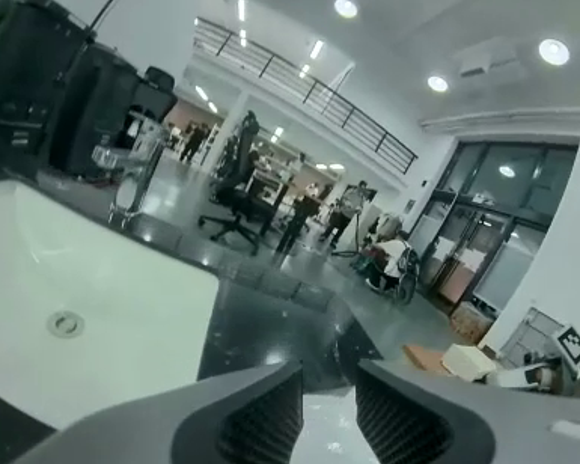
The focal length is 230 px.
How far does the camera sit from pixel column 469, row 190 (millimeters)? 4554
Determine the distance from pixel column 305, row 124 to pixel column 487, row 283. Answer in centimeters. 566.1
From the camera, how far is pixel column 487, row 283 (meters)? 3.364
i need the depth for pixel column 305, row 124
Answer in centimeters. 570.6
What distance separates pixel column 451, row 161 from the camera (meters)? 5.382
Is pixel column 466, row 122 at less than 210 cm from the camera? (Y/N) N.
